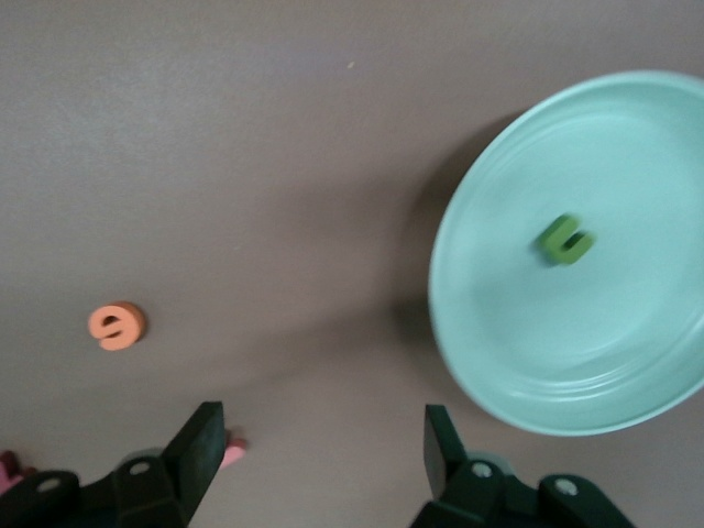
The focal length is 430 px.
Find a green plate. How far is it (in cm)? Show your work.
Position in the image: (517, 341)
Edges: (566, 89), (566, 436)
Size in the image = 436 - 89 = 347 px
Real size: about 19.2 cm
Distance from the camera = focal length * real size / size in the image = 430 * 19.2 / 347 = 23.8 cm
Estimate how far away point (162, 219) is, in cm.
22.4
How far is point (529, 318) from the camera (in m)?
0.251
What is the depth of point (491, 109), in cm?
22.3
